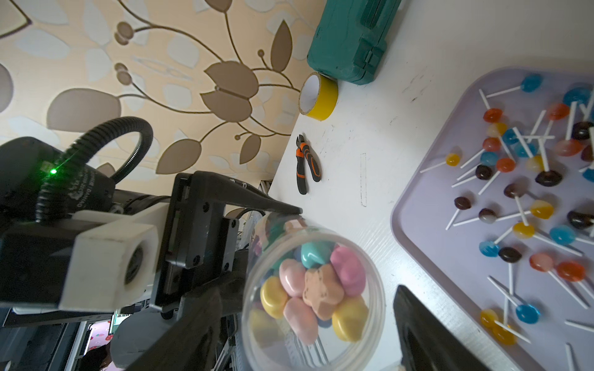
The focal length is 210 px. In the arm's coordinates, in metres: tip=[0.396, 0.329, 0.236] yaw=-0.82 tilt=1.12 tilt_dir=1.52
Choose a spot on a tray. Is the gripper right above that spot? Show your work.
Tray: pixel (444, 251)
Where the gripper would land: (478, 265)
Offset right in the image ≈ -0.031 m
Offset up in the image ≈ 0.010 m
Image right, in the arm's axes = (cos(yaw), sin(yaw)) = (cos(-0.82), sin(-0.82)) = (0.682, -0.731)
Image up, in the arm's axes = (-sin(yaw), cos(yaw)) = (0.731, 0.682)
Move = offset right × image right + offset up × image up = -0.031 × (0.682, -0.731) + 0.010 × (0.731, 0.682) = (-0.014, 0.029) m
Goal = tip + move = (0.396, 0.329) + (-0.014, 0.029) = (0.382, 0.358) m
Length of the move = √((-0.014)² + 0.029²) = 0.032 m
Lined up (within 0.02 m)? 0.032 ≥ 0.02, so no
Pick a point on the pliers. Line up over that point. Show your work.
Pliers: pixel (304, 153)
Where the gripper would land: (478, 265)
Offset right in the image ≈ -0.309 m
Offset up in the image ≈ 0.211 m
Image right, in the arm's axes = (cos(yaw), sin(yaw)) = (cos(-0.82), sin(-0.82)) = (0.682, -0.731)
Image up, in the arm's axes = (-sin(yaw), cos(yaw)) = (0.731, 0.682)
Move = offset right × image right + offset up × image up = -0.309 × (0.682, -0.731) + 0.211 × (0.731, 0.682) = (-0.056, 0.370) m
Goal = tip + move = (0.396, 0.329) + (-0.056, 0.370) = (0.340, 0.699) m
Length of the move = √((-0.056)² + 0.370²) = 0.374 m
Lined up before the move (within 0.02 m)? 0.374 ≥ 0.02, so no
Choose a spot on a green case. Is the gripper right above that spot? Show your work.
Green case: pixel (347, 48)
Where the gripper would land: (478, 265)
Offset right in the image ≈ -0.116 m
Offset up in the image ≈ 0.320 m
Image right, in the arm's axes = (cos(yaw), sin(yaw)) = (cos(-0.82), sin(-0.82)) = (0.682, -0.731)
Image up, in the arm's axes = (-sin(yaw), cos(yaw)) = (0.731, 0.682)
Move = offset right × image right + offset up × image up = -0.116 × (0.682, -0.731) + 0.320 × (0.731, 0.682) = (0.155, 0.303) m
Goal = tip + move = (0.396, 0.329) + (0.155, 0.303) = (0.551, 0.632) m
Length of the move = √(0.155² + 0.303²) = 0.340 m
Lined up (within 0.02 m)? 0.340 ≥ 0.02, so no
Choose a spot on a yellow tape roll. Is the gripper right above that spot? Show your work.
Yellow tape roll: pixel (318, 95)
Where the gripper would land: (478, 265)
Offset right in the image ≈ -0.210 m
Offset up in the image ≈ 0.291 m
Image right, in the arm's axes = (cos(yaw), sin(yaw)) = (cos(-0.82), sin(-0.82)) = (0.682, -0.731)
Image up, in the arm's axes = (-sin(yaw), cos(yaw)) = (0.731, 0.682)
Move = offset right × image right + offset up × image up = -0.210 × (0.682, -0.731) + 0.291 × (0.731, 0.682) = (0.070, 0.352) m
Goal = tip + move = (0.396, 0.329) + (0.070, 0.352) = (0.466, 0.681) m
Length of the move = √(0.070² + 0.352²) = 0.359 m
Lined up (within 0.02 m)? 0.359 ≥ 0.02, so no
